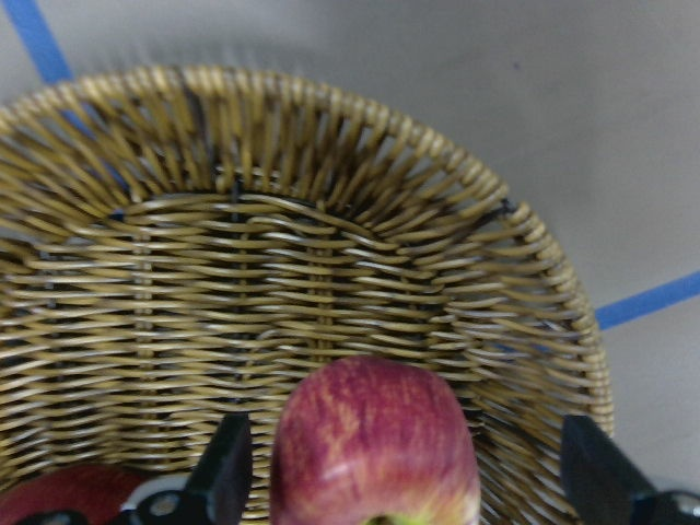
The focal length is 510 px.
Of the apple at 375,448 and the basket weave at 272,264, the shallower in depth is the apple.
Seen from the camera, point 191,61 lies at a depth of 17.2 cm.
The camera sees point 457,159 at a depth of 15.3 cm.
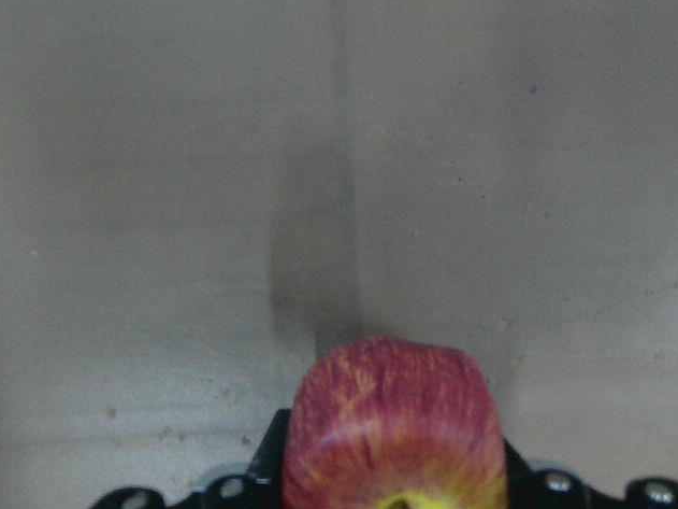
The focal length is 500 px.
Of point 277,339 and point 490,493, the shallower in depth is point 490,493.
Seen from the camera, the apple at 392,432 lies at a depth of 11.2 cm.
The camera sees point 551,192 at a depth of 16.6 cm.
